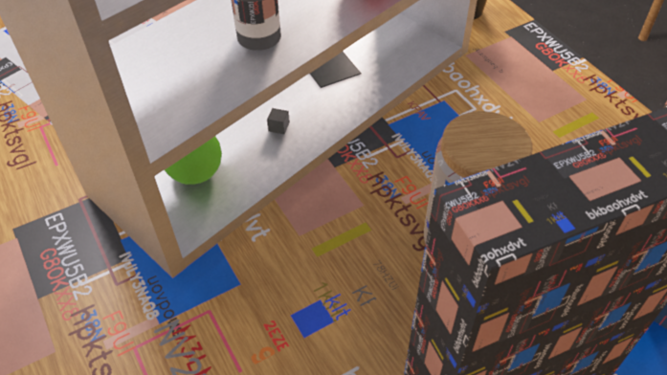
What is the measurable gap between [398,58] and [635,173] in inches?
20.77

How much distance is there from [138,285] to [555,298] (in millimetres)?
424

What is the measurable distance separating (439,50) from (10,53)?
568 millimetres

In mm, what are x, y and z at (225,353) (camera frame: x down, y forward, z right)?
(152, 607, -99)

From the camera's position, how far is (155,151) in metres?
0.554

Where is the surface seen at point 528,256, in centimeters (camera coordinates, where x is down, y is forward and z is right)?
(3.4, 32.0, 9.6)

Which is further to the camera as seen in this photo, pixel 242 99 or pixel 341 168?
pixel 341 168

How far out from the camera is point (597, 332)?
1.528 ft

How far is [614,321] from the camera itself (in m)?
0.465

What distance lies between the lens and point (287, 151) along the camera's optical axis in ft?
2.441

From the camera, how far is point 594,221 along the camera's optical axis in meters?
0.329

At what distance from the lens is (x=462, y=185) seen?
0.346 m

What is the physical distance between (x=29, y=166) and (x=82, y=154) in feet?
0.553

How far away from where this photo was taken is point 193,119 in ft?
1.897

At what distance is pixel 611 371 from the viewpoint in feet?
1.879

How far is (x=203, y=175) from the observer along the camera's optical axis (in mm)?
687

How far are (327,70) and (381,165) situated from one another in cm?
15.9

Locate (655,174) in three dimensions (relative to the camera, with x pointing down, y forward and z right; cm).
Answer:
(-0.7, 34.8, 17.4)

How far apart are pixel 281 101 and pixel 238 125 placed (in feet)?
0.206
